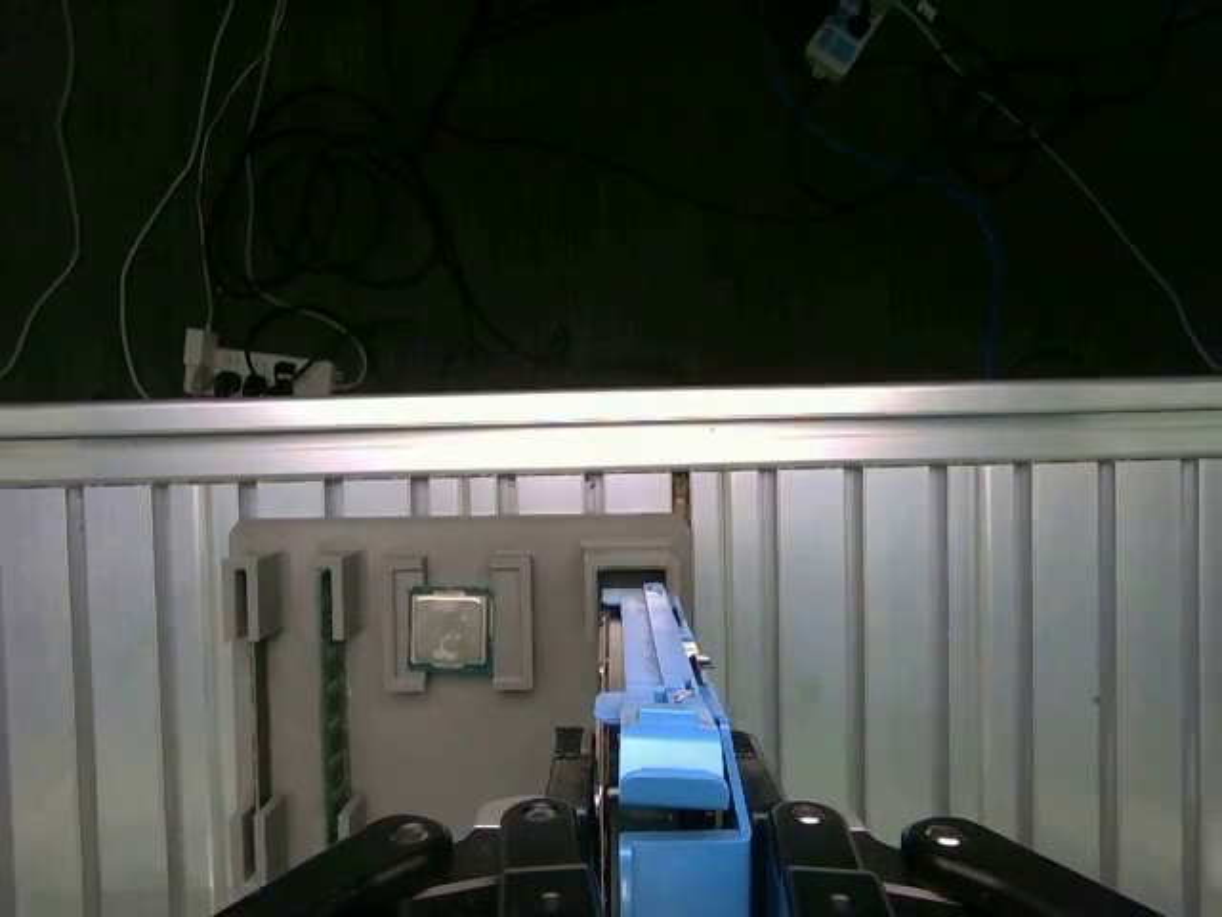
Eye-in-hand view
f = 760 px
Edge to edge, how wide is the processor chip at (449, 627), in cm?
3.5 centimeters

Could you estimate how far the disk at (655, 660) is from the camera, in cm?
17.6 centimeters

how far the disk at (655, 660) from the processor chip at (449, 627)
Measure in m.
0.172 meters

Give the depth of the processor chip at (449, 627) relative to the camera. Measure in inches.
12.8 inches

